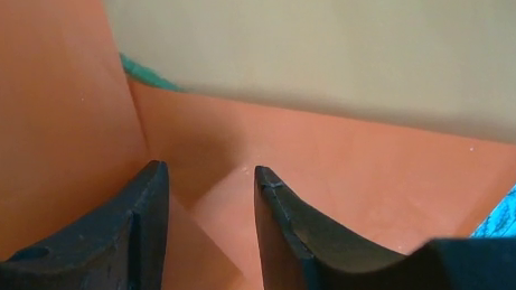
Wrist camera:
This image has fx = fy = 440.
Give the lateral move that would center the gripper on the orange paper at pixel (0, 121). (in mm)
Answer:
64 millimetres to the left
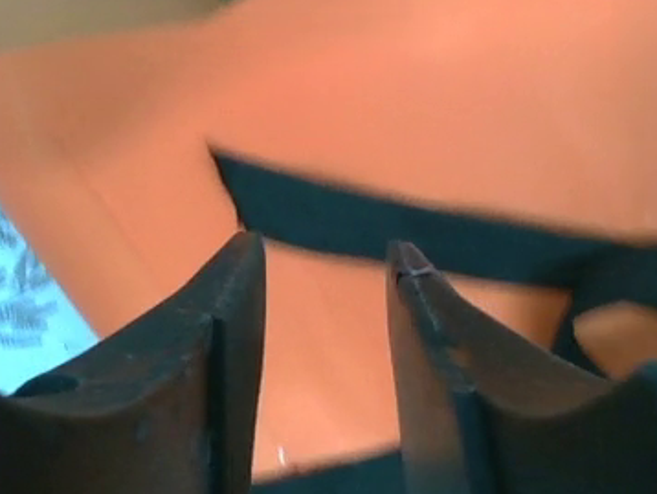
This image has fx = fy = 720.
Give the lateral move that would center the gripper on the orange paper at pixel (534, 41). (in mm)
Answer:
70 millimetres to the right
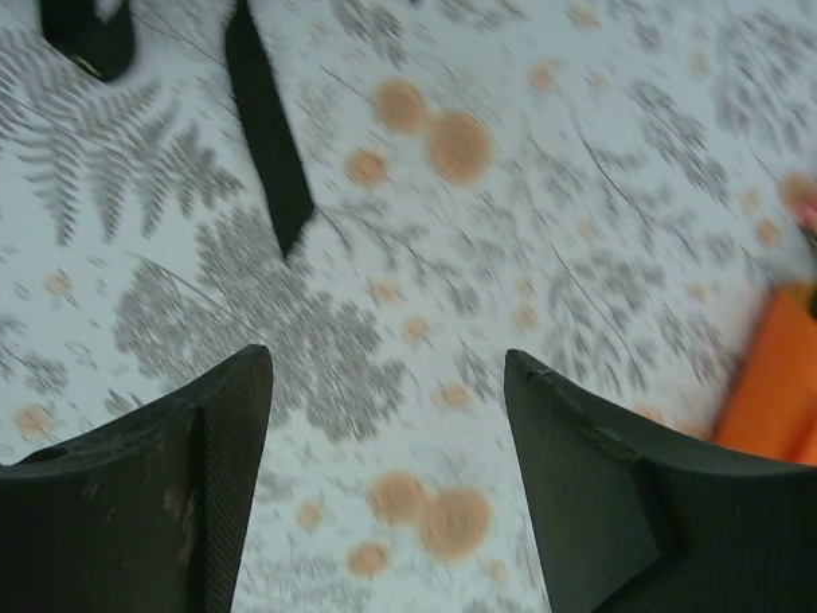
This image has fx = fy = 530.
Give the lateral move that would center the gripper on the orange paper at pixel (770, 410). (in mm)
Answer:
240 millimetres to the right
